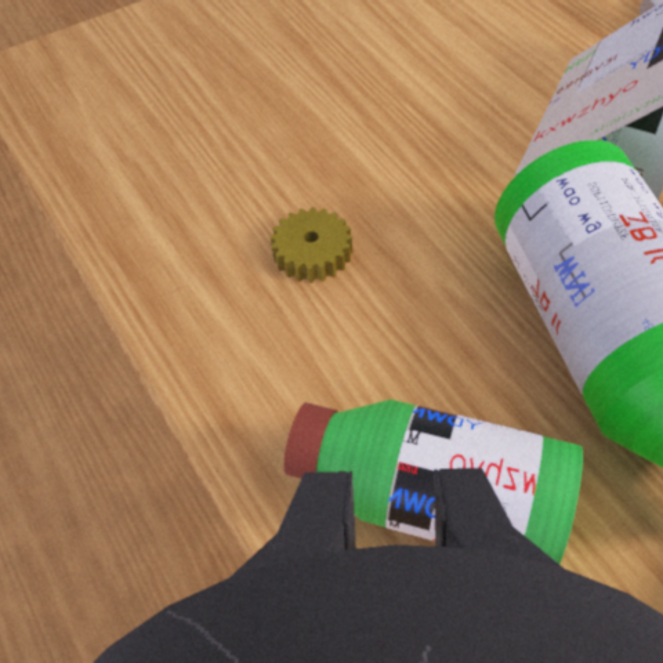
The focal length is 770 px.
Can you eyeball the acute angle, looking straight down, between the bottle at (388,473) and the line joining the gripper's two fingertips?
Around 17 deg.
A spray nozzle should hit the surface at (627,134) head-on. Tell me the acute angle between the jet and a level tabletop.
Around 0 deg.
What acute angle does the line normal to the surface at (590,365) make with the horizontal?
Around 15 deg.
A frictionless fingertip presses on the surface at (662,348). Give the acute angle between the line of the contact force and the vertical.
Around 25 deg.
